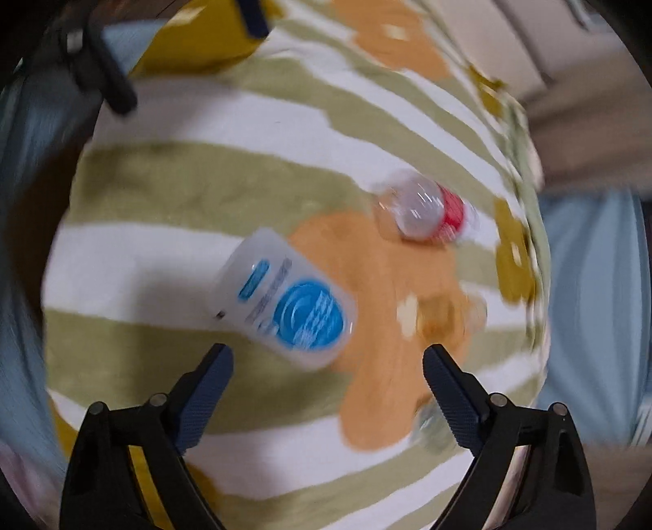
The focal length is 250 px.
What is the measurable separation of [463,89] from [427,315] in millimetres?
512

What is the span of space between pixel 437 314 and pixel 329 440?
17.2cm

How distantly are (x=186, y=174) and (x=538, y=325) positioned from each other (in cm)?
68.3

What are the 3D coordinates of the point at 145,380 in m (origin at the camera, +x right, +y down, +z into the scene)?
(-0.109, 0.060, 0.113)

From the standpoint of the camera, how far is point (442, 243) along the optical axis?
273mm

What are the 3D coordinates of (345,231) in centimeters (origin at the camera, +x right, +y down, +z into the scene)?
(1.5, -3.8, 19.9)

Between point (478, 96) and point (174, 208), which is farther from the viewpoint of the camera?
point (478, 96)

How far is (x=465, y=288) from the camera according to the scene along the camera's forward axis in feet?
0.979

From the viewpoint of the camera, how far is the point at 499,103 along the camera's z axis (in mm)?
480

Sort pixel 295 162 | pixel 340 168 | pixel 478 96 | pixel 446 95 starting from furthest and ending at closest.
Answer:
pixel 478 96
pixel 446 95
pixel 340 168
pixel 295 162

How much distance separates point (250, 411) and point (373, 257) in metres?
0.153

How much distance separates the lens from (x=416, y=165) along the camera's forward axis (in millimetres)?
271

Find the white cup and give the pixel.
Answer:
(285,302)

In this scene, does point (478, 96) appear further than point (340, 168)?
Yes

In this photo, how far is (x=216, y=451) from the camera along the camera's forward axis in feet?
0.411

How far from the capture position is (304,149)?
0.612 feet

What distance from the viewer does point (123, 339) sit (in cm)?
11.0

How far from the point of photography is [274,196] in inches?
6.71
